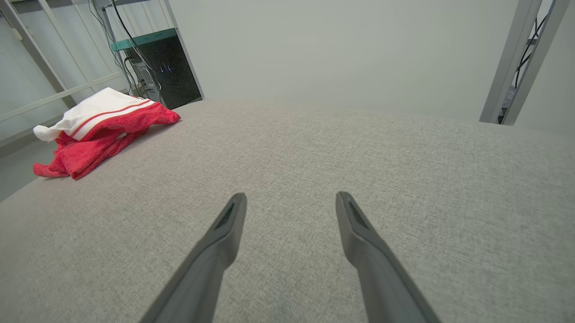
Which object has the greater depth, point (414, 133) or the garment at pixel (103, 130)?
garment at pixel (103, 130)
camera to point (476, 264) longer than camera to point (133, 251)? Answer yes or no.
No.
How far into the scene is point (446, 27), counting from the camera, in cm? Number only.
41.6
